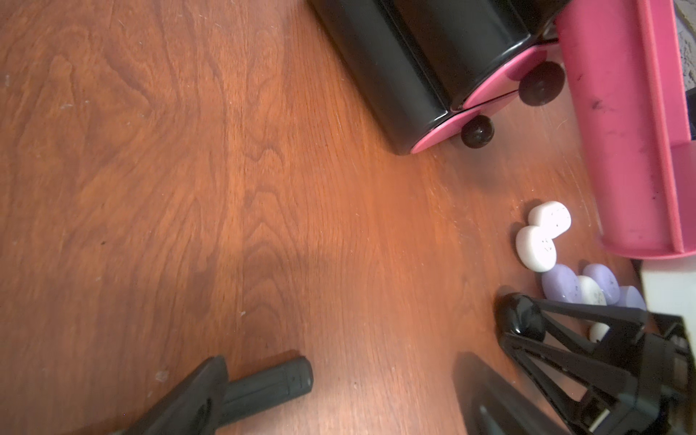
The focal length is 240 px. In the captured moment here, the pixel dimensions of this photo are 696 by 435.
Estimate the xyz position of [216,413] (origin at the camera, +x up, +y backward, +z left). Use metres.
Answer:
(-0.065, -0.089, 0.046)

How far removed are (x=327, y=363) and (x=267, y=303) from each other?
0.054 m

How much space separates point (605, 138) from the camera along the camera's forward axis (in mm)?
143

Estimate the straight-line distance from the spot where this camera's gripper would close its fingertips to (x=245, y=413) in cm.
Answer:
7.4

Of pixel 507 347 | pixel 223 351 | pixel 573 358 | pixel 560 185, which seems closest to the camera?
pixel 223 351

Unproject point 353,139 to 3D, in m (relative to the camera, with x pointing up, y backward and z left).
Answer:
(0.072, -0.224, -0.010)

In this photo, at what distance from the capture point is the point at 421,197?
241mm

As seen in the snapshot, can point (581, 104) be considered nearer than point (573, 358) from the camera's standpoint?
Yes

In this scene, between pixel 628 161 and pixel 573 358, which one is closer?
pixel 628 161

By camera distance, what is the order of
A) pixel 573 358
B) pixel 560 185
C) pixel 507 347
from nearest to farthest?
1. pixel 573 358
2. pixel 507 347
3. pixel 560 185

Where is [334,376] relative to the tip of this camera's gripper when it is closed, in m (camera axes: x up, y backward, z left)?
(-0.044, -0.065, 0.006)

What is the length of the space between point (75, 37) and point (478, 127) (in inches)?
12.52

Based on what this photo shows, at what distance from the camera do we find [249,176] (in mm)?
172

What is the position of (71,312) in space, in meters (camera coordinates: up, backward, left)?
(-0.040, -0.117, 0.130)

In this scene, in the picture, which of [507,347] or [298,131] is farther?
[507,347]

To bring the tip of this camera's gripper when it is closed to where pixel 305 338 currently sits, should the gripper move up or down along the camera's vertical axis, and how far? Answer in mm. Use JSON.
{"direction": "down", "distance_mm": 20}

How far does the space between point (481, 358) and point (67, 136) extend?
32.8 cm

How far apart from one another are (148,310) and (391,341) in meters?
0.155

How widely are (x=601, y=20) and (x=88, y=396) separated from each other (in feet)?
0.995

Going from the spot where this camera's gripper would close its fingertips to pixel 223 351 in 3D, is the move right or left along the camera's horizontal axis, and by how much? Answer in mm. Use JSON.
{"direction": "left", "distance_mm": 68}

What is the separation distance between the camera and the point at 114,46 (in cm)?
15.9

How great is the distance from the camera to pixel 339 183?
0.204 metres

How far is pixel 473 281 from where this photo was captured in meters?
0.239

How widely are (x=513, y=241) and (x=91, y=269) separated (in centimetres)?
36.4

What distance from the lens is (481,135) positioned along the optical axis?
0.249 metres

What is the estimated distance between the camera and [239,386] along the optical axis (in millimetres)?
130

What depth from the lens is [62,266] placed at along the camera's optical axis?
120 mm
